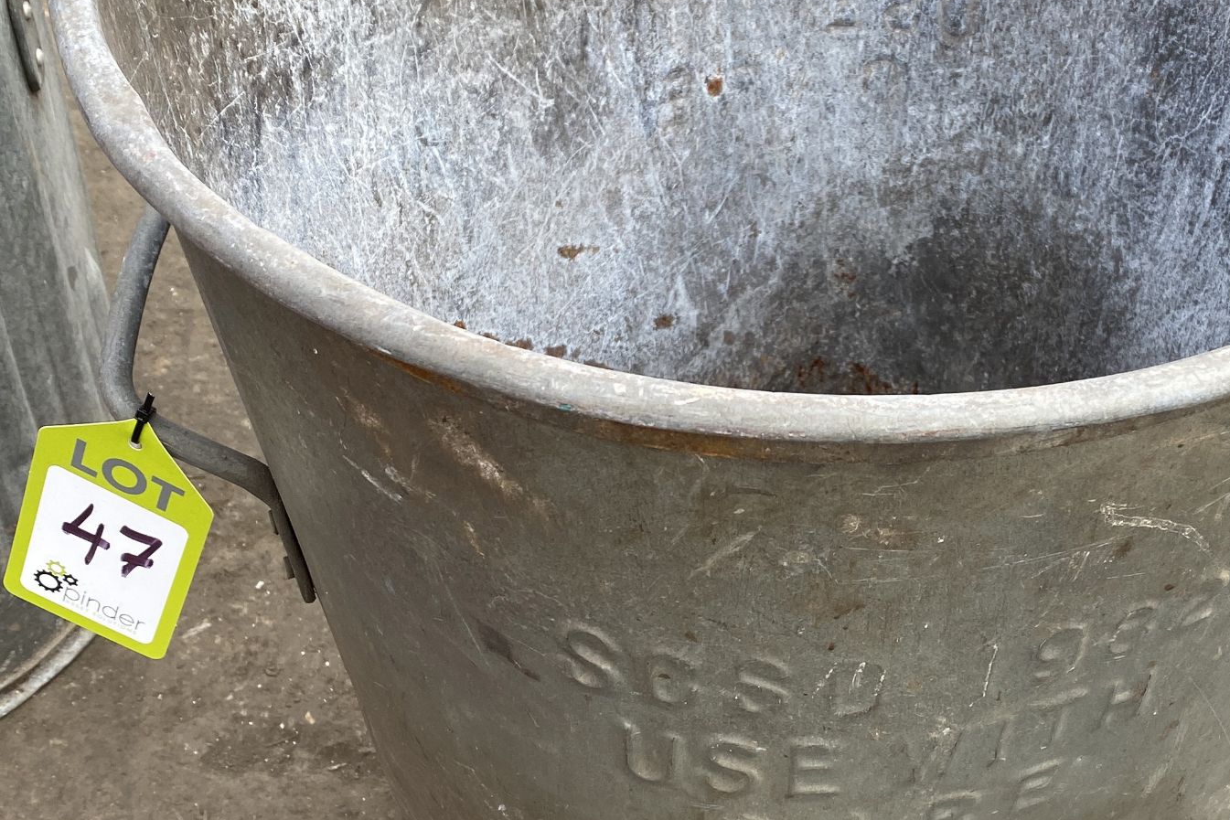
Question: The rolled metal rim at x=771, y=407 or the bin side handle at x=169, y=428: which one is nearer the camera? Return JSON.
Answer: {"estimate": "rolled metal rim"}

